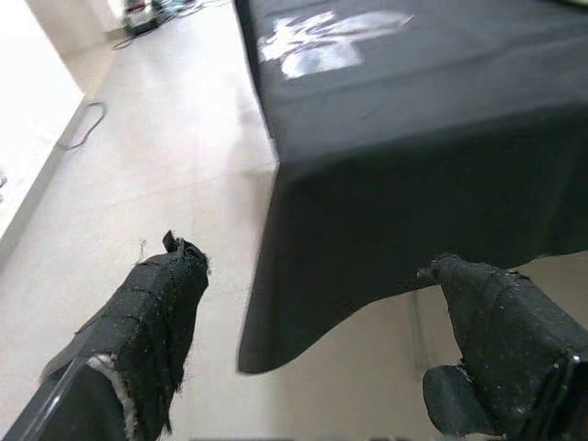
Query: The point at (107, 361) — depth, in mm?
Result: 59
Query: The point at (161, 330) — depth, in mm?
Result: 73
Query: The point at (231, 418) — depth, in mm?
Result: 795
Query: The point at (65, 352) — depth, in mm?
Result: 63
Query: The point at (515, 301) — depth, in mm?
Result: 73
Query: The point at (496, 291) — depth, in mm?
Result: 79
